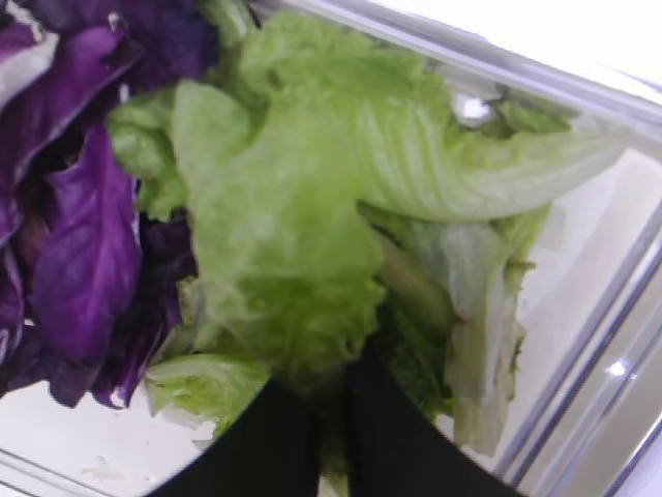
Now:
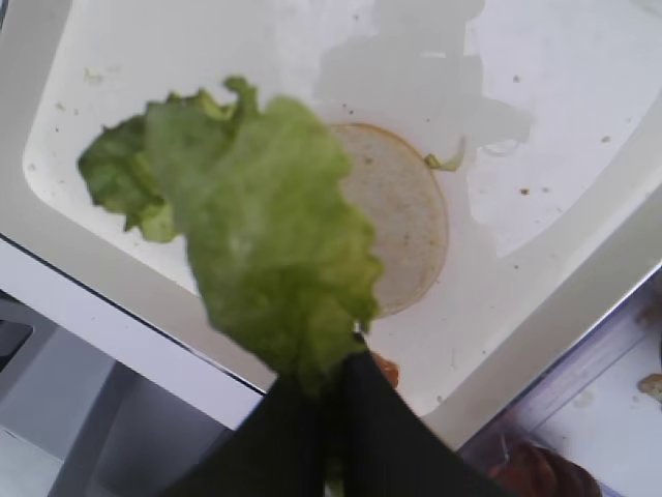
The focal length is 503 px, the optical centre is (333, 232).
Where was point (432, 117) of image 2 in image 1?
out of view
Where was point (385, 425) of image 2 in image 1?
on the gripper
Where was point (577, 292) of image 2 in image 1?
out of view
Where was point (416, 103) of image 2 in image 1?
out of view
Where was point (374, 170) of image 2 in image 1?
out of view
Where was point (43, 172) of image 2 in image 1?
out of view
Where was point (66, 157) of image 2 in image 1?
out of view
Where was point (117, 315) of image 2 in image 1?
out of view
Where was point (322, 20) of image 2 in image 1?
out of view
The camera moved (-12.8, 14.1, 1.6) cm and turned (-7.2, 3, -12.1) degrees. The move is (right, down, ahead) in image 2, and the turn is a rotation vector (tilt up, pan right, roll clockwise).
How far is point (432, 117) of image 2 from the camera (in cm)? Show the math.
Same point in image 1: out of view, so can't triangulate
Depth by eye ≈ 19.9 cm
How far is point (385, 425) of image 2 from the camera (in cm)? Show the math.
Same point in image 1: it moves with the camera, so can't triangulate
Depth by eye ≈ 7.9 cm
